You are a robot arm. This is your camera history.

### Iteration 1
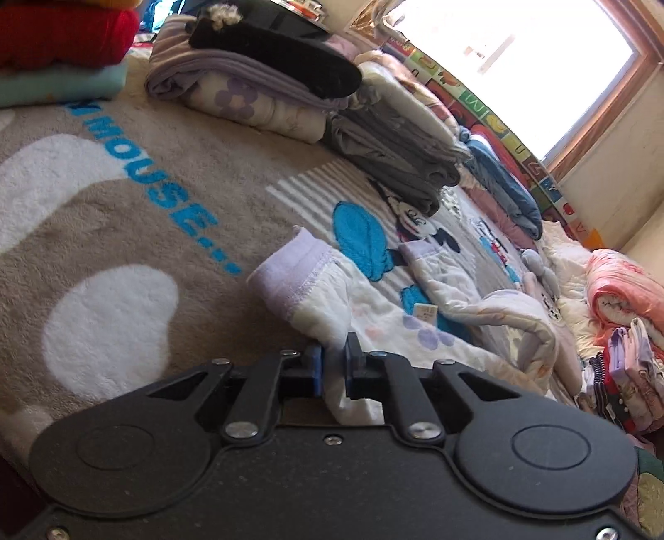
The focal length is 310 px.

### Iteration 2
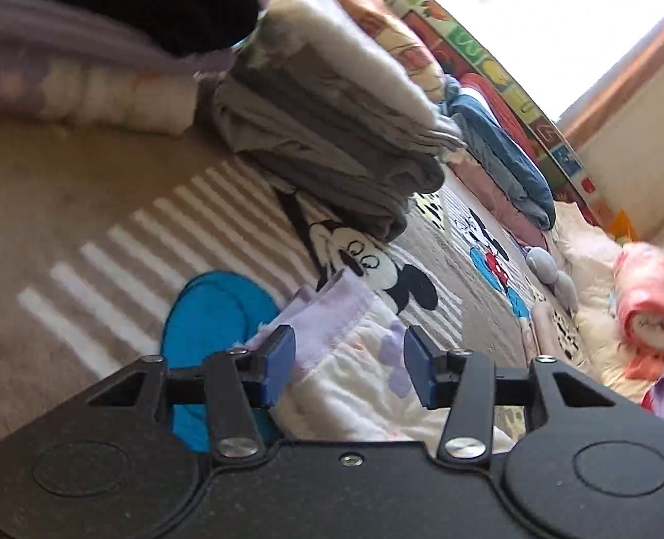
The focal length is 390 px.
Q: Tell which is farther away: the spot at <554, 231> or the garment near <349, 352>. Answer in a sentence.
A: The farther one is the spot at <554, 231>.
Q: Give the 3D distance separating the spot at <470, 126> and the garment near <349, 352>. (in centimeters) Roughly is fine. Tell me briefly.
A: Roughly 106 centimetres.
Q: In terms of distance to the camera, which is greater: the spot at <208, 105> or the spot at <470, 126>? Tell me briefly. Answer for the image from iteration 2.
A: Looks like the spot at <470, 126>.
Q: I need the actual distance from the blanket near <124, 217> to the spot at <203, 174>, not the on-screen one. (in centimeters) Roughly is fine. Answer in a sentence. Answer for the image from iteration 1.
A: The distance is about 8 centimetres.
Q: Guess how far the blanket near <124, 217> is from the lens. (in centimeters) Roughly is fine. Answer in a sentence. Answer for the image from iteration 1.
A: I'd say 15 centimetres.
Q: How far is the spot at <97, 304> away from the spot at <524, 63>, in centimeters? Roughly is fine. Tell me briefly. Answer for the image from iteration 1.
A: Best guess: 204 centimetres.
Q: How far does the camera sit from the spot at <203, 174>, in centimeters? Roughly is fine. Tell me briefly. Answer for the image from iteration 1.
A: Looks like 22 centimetres.
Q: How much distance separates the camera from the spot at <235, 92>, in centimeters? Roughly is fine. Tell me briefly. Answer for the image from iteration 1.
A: 28 centimetres, roughly.
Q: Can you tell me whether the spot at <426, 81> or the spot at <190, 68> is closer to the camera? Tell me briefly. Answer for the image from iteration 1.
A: Closer: the spot at <190, 68>
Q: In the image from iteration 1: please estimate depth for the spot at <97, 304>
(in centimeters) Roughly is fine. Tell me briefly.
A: Maybe 11 centimetres.
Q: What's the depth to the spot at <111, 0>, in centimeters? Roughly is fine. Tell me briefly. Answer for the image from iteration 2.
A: Roughly 15 centimetres.
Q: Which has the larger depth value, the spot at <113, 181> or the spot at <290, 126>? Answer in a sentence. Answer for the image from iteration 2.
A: The spot at <290, 126> is deeper.
